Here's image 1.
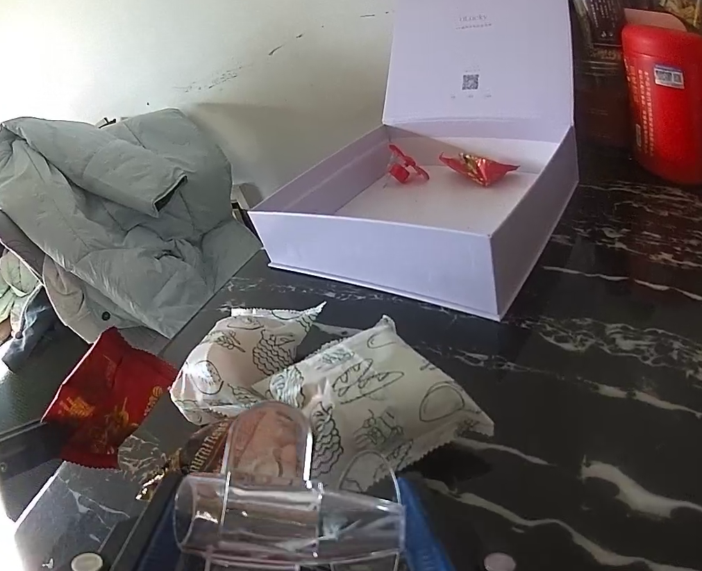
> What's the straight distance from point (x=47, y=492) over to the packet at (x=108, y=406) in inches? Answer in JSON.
{"result_in": 6}
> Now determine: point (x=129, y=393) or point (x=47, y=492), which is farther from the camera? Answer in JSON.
{"result": "point (x=47, y=492)"}
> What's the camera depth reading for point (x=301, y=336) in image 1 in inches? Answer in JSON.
{"result_in": 10}
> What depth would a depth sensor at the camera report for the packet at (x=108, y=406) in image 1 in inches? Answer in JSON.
{"result_in": 7}
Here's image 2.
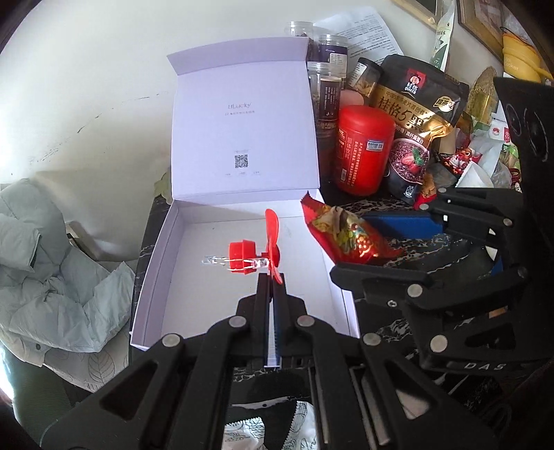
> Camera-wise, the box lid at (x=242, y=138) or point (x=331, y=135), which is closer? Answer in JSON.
{"result": "box lid at (x=242, y=138)"}
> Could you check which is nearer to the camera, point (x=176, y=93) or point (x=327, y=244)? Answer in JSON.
{"result": "point (x=327, y=244)"}
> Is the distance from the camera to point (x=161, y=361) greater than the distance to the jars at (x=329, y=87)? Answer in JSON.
{"result": false}
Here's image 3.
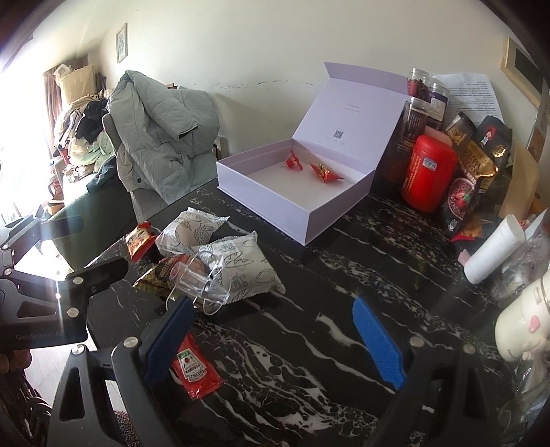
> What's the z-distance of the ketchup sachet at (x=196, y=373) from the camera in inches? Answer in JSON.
{"result_in": 7}
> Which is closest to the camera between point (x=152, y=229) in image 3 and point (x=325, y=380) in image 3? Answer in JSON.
{"result": "point (x=325, y=380) in image 3"}
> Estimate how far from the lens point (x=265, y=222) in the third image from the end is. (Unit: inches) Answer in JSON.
{"result_in": 14}
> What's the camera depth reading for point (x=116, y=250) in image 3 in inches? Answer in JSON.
{"result_in": 11}
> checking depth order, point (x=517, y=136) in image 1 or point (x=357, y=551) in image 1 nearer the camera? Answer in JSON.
{"result": "point (x=357, y=551) in image 1"}
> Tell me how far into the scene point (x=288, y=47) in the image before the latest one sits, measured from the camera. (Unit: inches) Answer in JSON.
{"result_in": 10}
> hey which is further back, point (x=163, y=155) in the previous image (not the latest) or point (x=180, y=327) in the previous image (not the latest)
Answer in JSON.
{"result": "point (x=163, y=155) in the previous image (not the latest)"}
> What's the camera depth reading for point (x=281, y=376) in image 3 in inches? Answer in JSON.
{"result_in": 7}
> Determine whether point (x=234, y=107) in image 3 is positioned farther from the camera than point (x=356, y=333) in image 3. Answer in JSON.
{"result": true}
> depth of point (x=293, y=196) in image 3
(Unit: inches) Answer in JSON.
{"result_in": 15}
